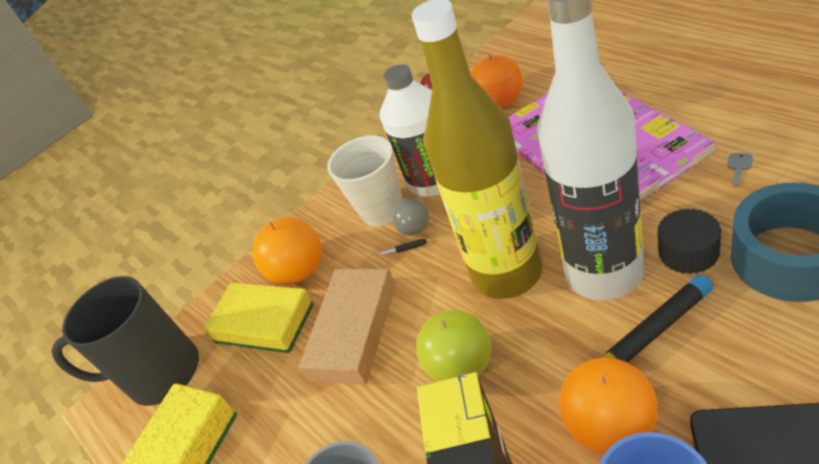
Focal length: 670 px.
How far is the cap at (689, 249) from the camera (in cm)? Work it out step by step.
Physical span ≈ 6.2 cm
Endpoints: (689, 209), (689, 273)
Span in pixels = 273 - 209 = 64 px
Depth = focal length · physical span / span in pixels = 670 · 6.2 / 64 = 64.9 cm
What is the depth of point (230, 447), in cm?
64.7
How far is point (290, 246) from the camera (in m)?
0.727
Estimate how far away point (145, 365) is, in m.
0.671
